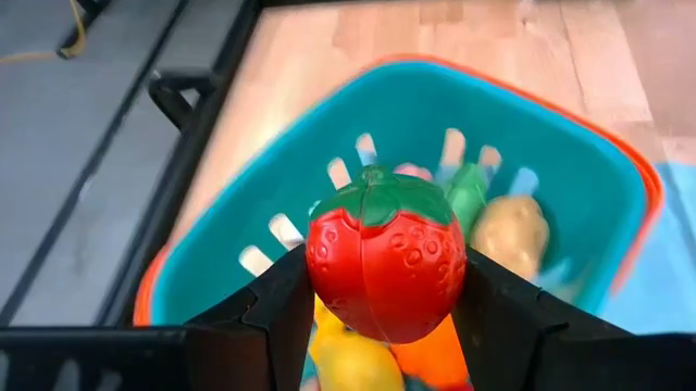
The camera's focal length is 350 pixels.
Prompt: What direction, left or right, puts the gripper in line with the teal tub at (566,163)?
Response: right

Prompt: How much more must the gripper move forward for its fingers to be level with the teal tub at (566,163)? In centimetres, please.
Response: 8.7 centimeters

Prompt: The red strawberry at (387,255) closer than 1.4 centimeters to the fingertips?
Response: no

